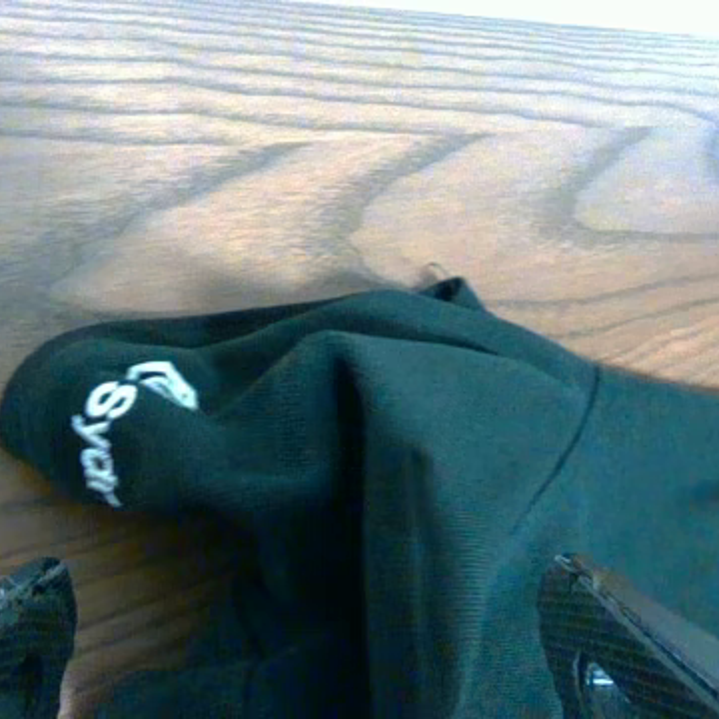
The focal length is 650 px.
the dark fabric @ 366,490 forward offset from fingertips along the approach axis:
5 centimetres
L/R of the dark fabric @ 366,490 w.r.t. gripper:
right
